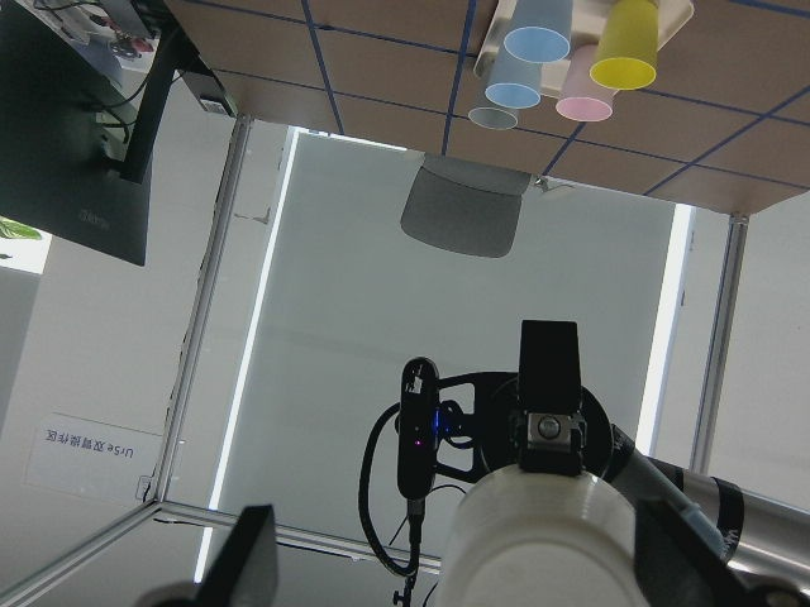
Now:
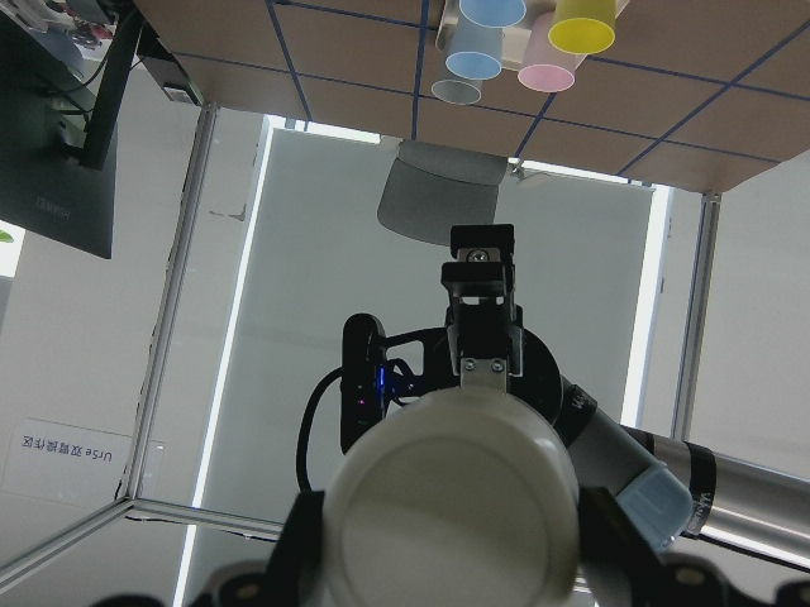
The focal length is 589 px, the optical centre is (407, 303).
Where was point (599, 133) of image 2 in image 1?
[630, 155]
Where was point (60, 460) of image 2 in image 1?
[82, 455]
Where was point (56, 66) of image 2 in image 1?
[100, 81]
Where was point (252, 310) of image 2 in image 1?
[273, 312]
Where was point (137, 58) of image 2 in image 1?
[177, 73]
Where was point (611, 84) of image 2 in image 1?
[646, 111]
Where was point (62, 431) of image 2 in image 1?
[86, 427]
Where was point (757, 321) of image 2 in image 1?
[778, 337]
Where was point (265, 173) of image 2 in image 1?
[289, 177]
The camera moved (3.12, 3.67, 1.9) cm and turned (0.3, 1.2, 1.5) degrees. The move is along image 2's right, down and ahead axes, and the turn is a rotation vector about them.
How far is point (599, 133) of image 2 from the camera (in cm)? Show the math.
In image 1: (630, 155)
Lens distortion: small
Corrected for the turn = (630, 155) rotated by (-0.3, -1.2, -1.5) degrees = (612, 154)
Disparity in y = 154 - 133 = 21 px
Pixels from centre = 154 - 303 = -149 px
Depth = (focal length · move down - pixels from centre · move ahead) / disparity = (589 · 3.67 - (-149) · 1.9) / 21 = (2161.63 - (-283.1)) / 21 = 2444.73 / 21 = 116.4 cm
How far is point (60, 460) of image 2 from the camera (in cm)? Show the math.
In image 1: (82, 455)
Lens distortion: small
Corrected for the turn = (82, 455) rotated by (-0.3, -1.2, -1.5) degrees = (69, 469)
Disparity in x = 69 - 60 = 9 px, too small to triangulate
Depth by eye ≈ 236.8 cm
